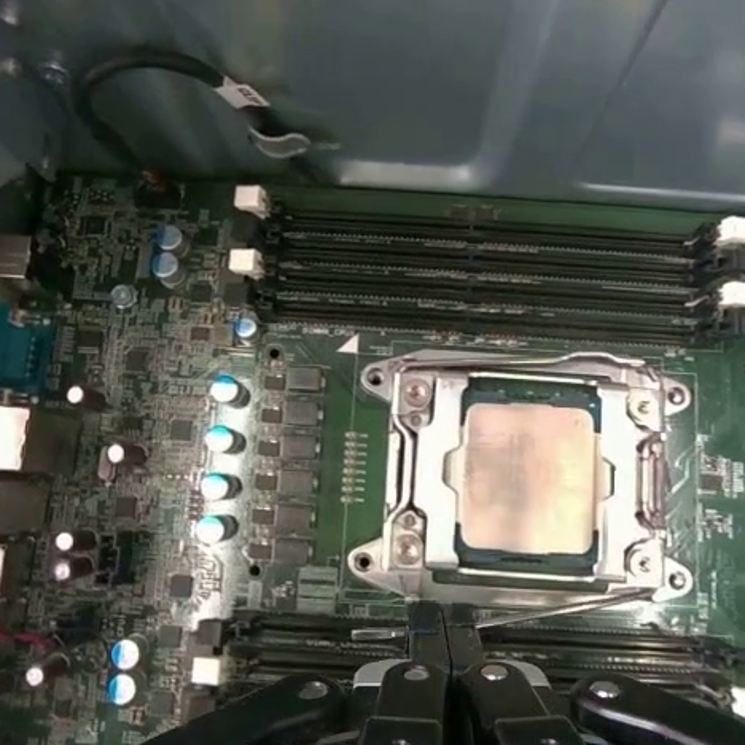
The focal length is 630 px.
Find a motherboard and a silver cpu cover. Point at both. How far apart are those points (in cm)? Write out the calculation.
Motherboard: at (349, 405), depth ≈ 19.5 cm
Silver cpu cover: at (526, 500), depth ≈ 18.4 cm
Gap in the image plane ≈ 5.9 cm
Depth gap = 19.5 - 18.4 = 1.1 cm
Total distance = √(gap in the image plane² + depth gap²) = √(5.9² + 1.1²) = 6.0 cm
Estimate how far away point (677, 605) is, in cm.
18.8
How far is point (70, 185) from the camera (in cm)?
20.6
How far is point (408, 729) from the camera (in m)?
0.09
